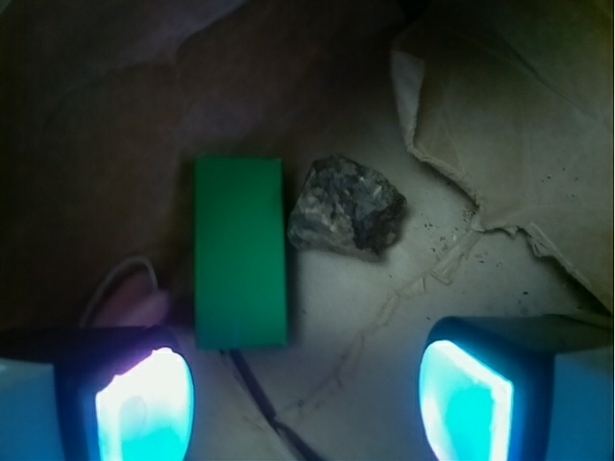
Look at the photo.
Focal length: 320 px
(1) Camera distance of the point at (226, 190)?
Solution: 10.0 cm.
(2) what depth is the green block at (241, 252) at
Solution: 9.9 cm.
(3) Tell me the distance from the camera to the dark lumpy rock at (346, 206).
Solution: 8.9 cm.
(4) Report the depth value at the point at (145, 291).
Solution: 10.4 cm.
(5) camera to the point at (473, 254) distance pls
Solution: 9.9 cm.
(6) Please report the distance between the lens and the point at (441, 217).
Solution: 10.5 cm.
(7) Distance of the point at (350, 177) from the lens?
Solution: 9.2 cm.
